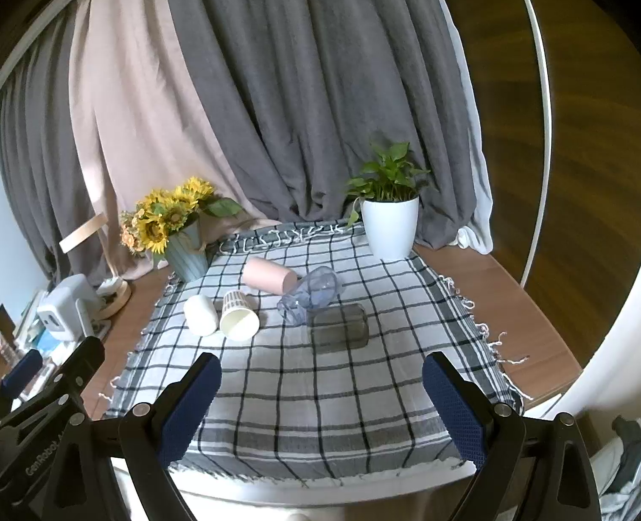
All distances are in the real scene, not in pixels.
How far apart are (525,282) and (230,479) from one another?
2.216ft

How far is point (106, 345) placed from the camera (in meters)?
0.486

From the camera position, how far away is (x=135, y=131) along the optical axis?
546 mm

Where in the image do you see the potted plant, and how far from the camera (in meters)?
[390, 228], 0.561 meters

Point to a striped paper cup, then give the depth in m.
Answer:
[239, 315], 0.450 m

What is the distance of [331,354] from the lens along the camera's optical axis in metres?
0.403

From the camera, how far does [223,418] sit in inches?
12.48

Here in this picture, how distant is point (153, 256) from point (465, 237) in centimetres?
79.8

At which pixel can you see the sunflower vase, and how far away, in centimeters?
[186, 256], 63.6 centimeters

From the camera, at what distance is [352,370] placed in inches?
14.61

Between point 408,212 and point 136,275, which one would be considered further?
point 136,275

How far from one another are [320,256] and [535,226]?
0.526 metres

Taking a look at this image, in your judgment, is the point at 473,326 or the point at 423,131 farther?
the point at 423,131

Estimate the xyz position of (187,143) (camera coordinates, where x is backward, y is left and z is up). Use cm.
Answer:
(-60.1, 36.3, 33.0)

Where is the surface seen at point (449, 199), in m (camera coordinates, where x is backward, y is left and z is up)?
(-0.556, -0.305, 0.149)

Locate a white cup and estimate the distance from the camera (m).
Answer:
(200, 315), 0.457 m

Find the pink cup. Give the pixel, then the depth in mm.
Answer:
(269,275), 540 mm

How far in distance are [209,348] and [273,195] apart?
0.448 m

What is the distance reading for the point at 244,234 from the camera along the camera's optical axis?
30.51 inches

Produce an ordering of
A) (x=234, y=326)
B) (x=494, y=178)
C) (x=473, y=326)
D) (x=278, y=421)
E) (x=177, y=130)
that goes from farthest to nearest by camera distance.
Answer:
(x=177, y=130), (x=494, y=178), (x=234, y=326), (x=473, y=326), (x=278, y=421)

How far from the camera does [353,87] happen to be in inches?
21.47

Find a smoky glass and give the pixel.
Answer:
[339,328]

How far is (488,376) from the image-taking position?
304 millimetres
